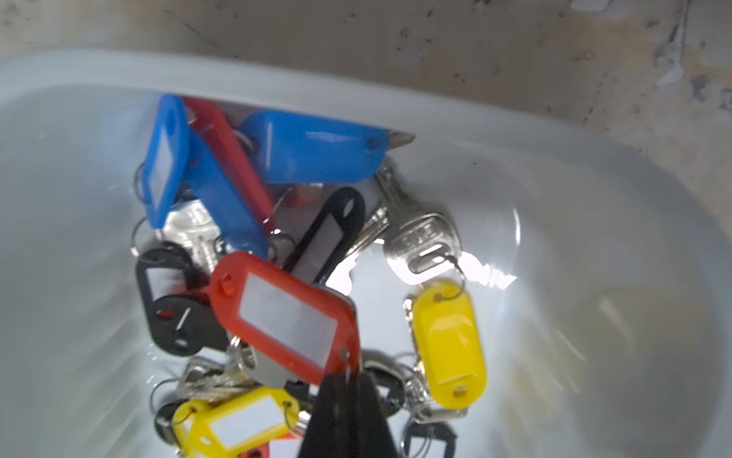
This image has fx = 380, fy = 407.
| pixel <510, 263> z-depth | 5.5 in |
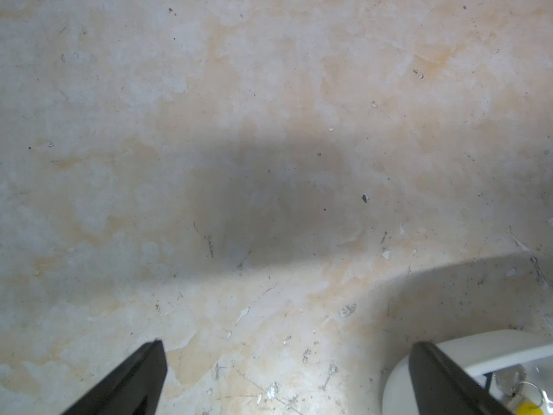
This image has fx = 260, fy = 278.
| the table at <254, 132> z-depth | 8.7 in |
